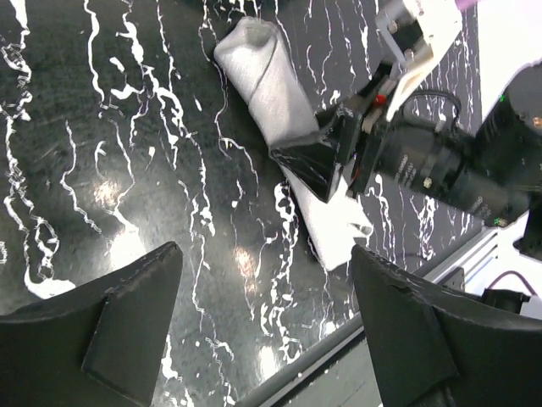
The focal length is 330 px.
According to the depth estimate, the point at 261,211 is 33.8 centimeters from the camera.
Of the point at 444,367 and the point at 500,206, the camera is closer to the point at 444,367.
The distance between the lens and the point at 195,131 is 28.8 centimeters.
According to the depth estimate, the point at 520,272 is 77.2 centimeters from the camera.
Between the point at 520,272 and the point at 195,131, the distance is 84.3 centimeters.
